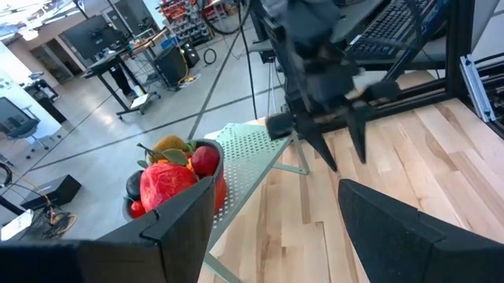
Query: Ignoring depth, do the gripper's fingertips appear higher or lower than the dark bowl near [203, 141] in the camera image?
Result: Lower
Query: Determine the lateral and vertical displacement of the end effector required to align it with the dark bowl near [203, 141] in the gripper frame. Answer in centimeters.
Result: 11.0 cm to the left / 11.1 cm down
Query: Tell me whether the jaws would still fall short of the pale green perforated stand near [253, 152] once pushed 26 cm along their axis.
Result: Yep
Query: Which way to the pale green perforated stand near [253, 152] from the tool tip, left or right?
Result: Left
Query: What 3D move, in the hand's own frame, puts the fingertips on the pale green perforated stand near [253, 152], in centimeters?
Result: 1.4 cm to the left / 15.1 cm down / 41.4 cm forward
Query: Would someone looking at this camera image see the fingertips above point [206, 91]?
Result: Nope
